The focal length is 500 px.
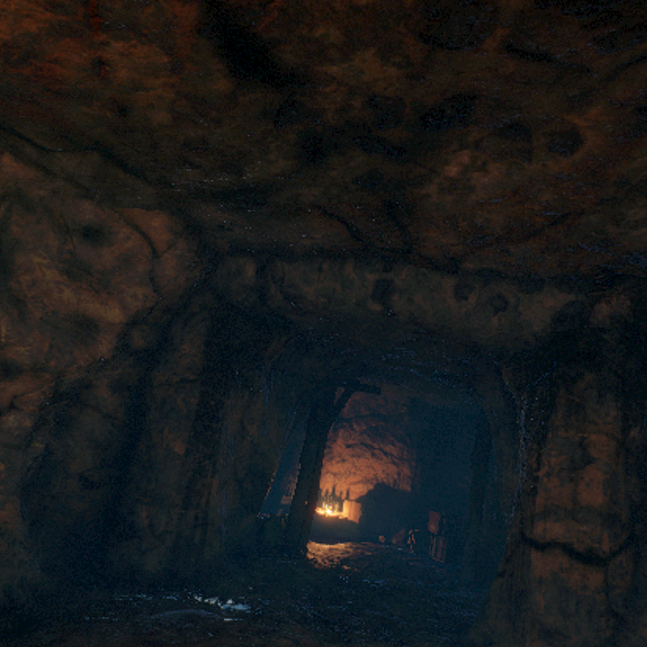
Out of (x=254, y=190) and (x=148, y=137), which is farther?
(x=254, y=190)

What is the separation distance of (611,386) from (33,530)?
8034mm

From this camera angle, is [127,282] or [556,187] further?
[127,282]

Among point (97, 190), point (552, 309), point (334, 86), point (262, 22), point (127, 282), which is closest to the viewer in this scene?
point (262, 22)

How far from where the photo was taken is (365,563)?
11747 millimetres

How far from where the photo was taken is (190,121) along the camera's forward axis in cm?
436

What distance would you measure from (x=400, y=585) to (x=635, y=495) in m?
5.22

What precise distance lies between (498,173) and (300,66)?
228 centimetres

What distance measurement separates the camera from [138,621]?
5.45 meters

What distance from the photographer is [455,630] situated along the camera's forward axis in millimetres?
7533

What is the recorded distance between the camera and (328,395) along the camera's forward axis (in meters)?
12.4

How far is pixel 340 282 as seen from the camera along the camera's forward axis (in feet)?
25.8

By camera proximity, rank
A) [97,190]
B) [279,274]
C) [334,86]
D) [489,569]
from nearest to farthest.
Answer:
[334,86], [97,190], [279,274], [489,569]

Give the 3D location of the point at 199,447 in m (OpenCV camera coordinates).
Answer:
(-1.97, 2.02, 8.18)

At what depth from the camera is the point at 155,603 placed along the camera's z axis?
6.06 metres

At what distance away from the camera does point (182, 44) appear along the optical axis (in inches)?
138

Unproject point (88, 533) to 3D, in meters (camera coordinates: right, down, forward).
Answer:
(-3.53, 3.20, 7.73)

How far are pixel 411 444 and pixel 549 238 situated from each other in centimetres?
1139

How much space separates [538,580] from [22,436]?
670 centimetres

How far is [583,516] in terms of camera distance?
5881 mm

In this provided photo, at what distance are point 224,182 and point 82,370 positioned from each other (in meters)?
3.46

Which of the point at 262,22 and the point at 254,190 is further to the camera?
the point at 254,190

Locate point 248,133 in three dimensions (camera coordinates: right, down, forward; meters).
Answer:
(-0.64, -1.67, 4.57)
